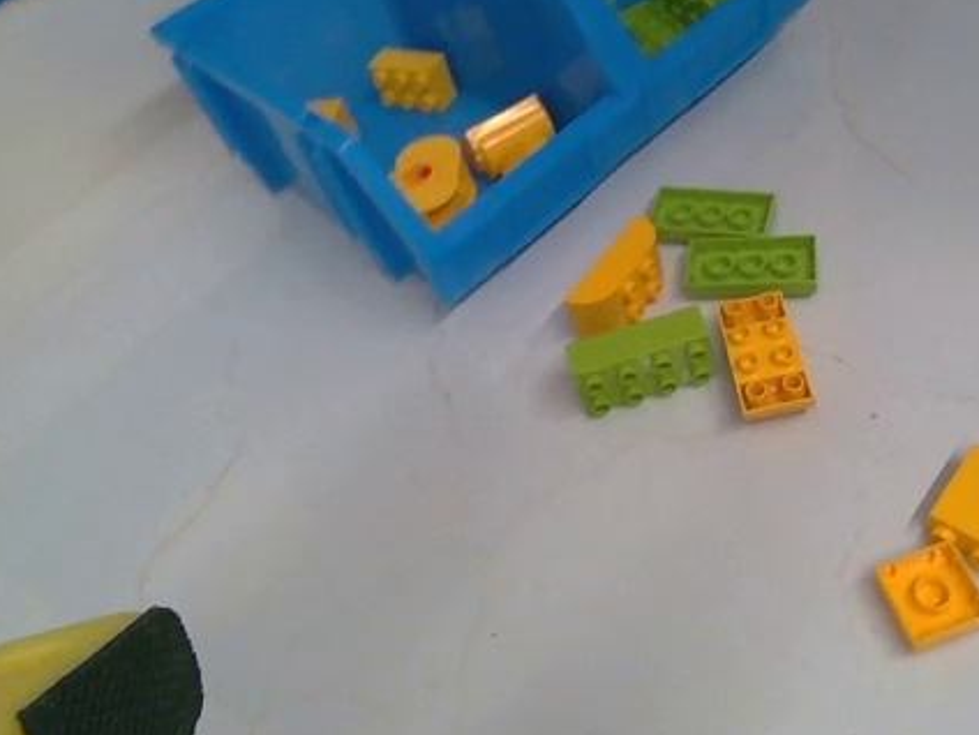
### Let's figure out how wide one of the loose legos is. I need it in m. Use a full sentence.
From the image, the width of one of the loose legos is estimated at 0.036 m.

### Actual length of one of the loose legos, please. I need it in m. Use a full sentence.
Physically, the loose legos is about 0.061 m in length.

